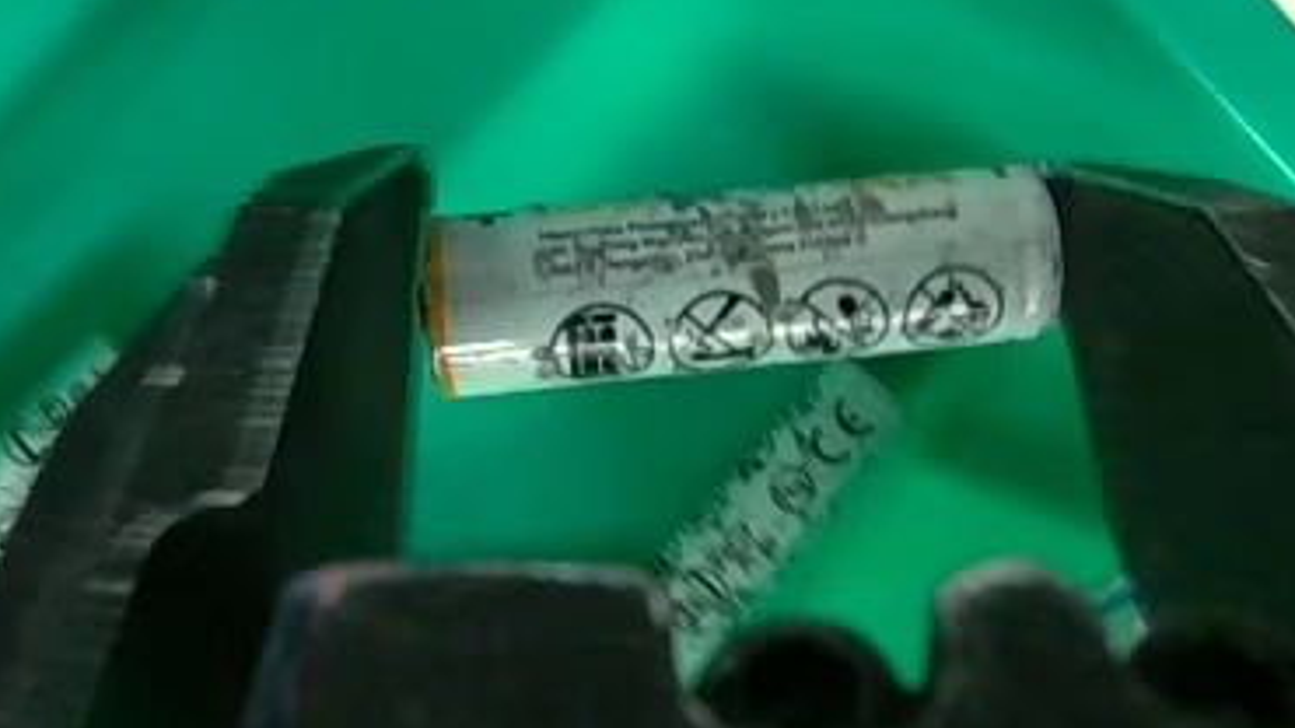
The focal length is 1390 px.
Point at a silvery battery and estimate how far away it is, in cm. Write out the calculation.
Position in the image: (740, 278)
Opposite edges: (735, 191), (753, 365)
Apparent size = sqrt((753 - 735)^2 + (365 - 191)^2) = 175 px
Real size: about 1.4 cm
Distance = focal length * real size / apparent size = 1390 * 1.4 / 175 = 11.1 cm
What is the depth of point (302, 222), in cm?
8.6
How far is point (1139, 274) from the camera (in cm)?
9.4
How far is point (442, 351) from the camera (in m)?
0.11
